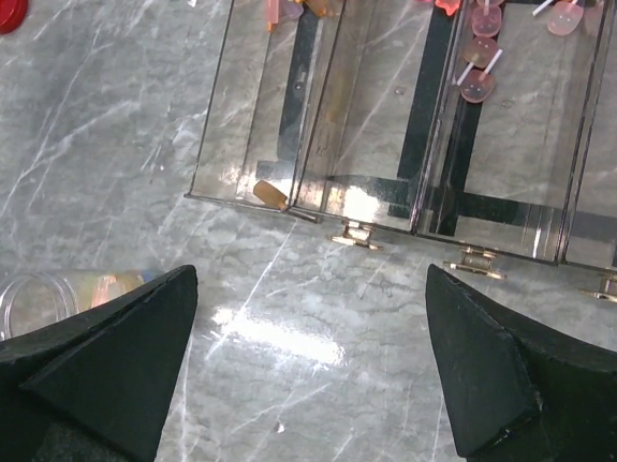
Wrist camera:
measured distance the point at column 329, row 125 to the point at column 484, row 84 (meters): 0.12
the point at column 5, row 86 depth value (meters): 0.46
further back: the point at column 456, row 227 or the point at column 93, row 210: point at column 93, row 210
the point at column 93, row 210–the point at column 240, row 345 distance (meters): 0.20
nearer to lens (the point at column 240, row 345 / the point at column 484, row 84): point at column 484, row 84
